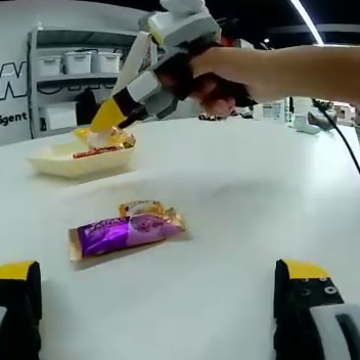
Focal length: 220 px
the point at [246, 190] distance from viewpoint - 0.255 m
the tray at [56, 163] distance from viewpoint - 0.285 m
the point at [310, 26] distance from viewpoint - 2.876 m
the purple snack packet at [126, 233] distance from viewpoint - 0.148 m
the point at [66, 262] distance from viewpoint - 0.131 m
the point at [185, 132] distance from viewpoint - 0.741 m
